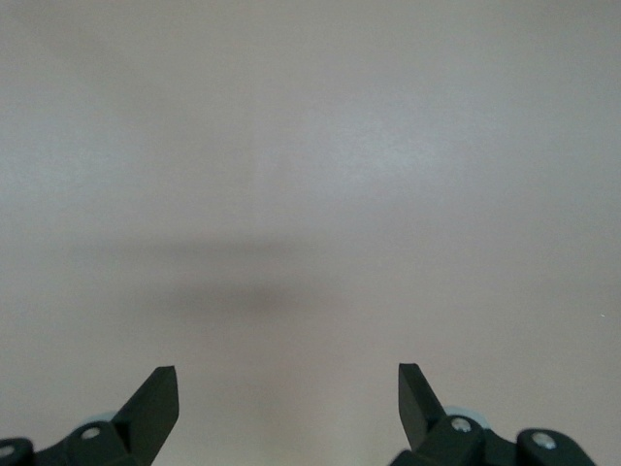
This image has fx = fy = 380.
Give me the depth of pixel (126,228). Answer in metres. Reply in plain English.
That's 0.622 meters.
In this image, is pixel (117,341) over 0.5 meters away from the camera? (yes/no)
yes
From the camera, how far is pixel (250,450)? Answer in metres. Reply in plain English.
Pixel (250,450) sits about 0.668 meters away.
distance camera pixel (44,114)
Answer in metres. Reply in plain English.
Pixel (44,114) sits about 0.601 meters away.
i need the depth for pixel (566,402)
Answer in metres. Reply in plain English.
About 0.637 meters from the camera.
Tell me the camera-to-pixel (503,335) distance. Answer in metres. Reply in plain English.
Close to 0.625 meters.
